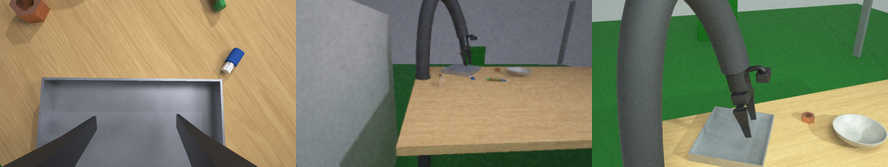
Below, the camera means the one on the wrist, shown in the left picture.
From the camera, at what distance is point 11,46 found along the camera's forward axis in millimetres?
211

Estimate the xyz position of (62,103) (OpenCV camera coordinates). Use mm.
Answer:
(-126, 30, 203)

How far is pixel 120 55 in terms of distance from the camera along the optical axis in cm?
21.6

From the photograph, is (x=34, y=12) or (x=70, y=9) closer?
(x=34, y=12)

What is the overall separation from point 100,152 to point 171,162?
10.5 centimetres

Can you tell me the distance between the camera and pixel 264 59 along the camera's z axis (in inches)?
8.86

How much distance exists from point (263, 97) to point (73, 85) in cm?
29.7

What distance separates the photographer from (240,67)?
22.2 cm

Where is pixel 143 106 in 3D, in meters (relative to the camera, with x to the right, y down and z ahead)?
(-0.006, 0.035, 0.207)

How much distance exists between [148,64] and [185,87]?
6.8cm

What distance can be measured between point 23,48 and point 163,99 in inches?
8.97

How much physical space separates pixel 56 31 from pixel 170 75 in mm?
192

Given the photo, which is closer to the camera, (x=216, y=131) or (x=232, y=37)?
(x=216, y=131)

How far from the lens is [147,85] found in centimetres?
21.0

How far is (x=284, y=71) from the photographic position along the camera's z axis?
22.4 cm

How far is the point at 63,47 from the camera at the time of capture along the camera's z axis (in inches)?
8.42

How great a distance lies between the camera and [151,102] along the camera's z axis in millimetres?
208

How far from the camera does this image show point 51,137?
0.20m

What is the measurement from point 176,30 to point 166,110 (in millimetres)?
130

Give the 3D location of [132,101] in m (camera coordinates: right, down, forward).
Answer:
(-0.023, 0.027, 0.207)
